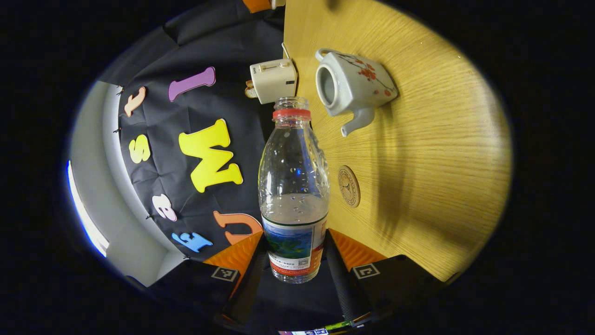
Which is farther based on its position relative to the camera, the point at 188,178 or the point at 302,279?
the point at 188,178

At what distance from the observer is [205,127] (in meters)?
0.51

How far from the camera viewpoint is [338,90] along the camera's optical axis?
9.9 centimetres

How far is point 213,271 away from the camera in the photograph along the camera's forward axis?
0.186 ft

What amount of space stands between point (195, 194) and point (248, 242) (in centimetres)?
66.9

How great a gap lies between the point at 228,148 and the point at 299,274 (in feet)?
1.82

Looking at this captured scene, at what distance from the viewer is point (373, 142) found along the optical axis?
0.602ft

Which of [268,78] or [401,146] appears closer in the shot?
[401,146]

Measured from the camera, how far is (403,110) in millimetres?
109

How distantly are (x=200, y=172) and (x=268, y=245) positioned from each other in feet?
1.99

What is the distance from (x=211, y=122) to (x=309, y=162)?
0.59 meters

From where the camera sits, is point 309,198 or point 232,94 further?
point 232,94

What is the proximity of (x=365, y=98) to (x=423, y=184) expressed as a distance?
10.7 cm

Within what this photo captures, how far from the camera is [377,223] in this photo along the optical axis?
8.29 inches

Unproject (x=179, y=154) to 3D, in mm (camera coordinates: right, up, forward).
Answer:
(-551, 83, 532)

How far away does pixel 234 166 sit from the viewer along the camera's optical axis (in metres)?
0.56

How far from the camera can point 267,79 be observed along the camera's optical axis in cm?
33.2

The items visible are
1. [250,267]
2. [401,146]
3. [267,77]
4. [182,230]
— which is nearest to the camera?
[250,267]

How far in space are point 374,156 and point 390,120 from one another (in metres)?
0.07

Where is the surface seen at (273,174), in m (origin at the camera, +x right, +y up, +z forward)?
(-0.015, -0.003, 0.092)

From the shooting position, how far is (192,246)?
69.2 cm

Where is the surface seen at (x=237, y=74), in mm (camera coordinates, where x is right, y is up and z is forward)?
(-252, 459, 466)

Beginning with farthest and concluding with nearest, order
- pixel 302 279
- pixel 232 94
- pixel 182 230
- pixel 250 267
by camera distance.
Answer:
pixel 182 230, pixel 232 94, pixel 302 279, pixel 250 267
